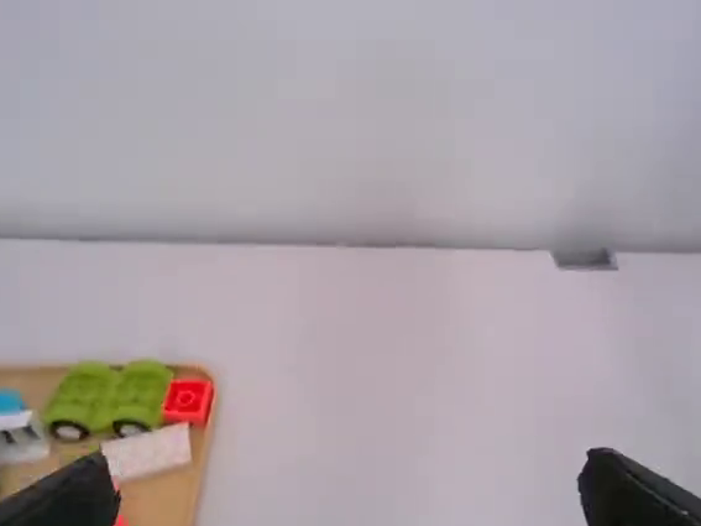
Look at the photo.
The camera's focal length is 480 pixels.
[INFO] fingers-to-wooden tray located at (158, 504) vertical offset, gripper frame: down by 21.1 centimeters
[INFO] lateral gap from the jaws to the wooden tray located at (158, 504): left by 13.6 centimeters
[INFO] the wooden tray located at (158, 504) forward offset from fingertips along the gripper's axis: 17.6 centimeters
